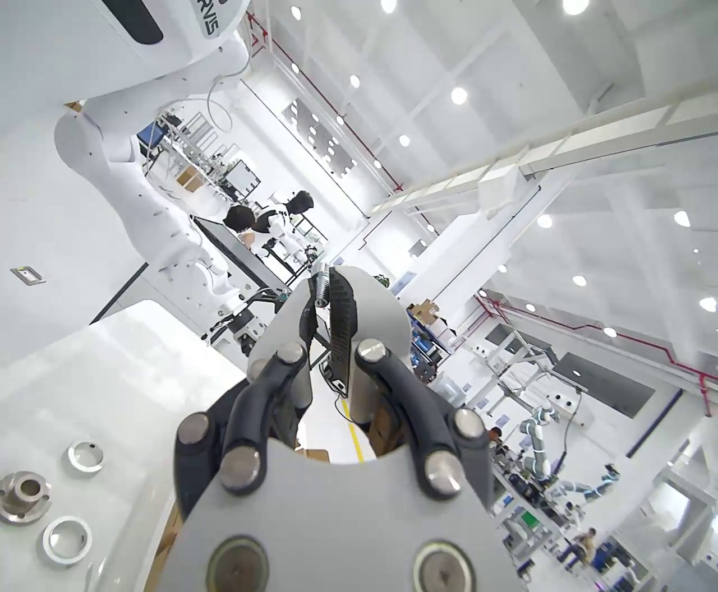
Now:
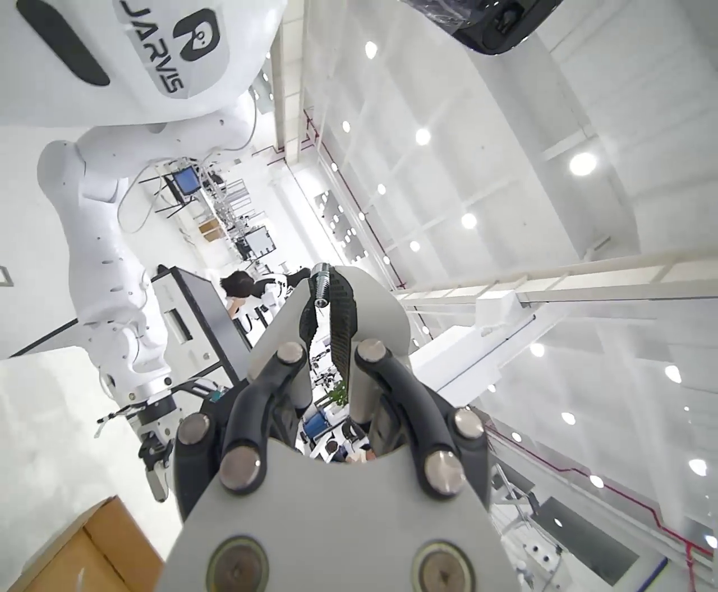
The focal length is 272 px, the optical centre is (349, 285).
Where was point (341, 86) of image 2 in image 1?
out of view
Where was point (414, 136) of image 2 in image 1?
[379, 5]
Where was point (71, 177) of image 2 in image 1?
[94, 145]
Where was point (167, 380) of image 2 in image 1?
[240, 296]
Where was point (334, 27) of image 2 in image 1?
out of view
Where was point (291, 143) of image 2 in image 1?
hidden
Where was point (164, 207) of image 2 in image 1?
hidden
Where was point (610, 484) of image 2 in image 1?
[623, 333]
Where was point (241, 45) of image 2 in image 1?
out of view
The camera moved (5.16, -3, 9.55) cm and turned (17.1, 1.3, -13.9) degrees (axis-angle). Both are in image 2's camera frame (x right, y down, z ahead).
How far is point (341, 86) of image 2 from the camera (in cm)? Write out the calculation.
Same point in image 1: out of view, so can't triangulate
Depth ~ 430.4 cm
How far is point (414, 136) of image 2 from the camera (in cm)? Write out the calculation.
Same point in image 1: (379, 5)
Lens distortion: too large to triangulate
Depth ~ 365.0 cm
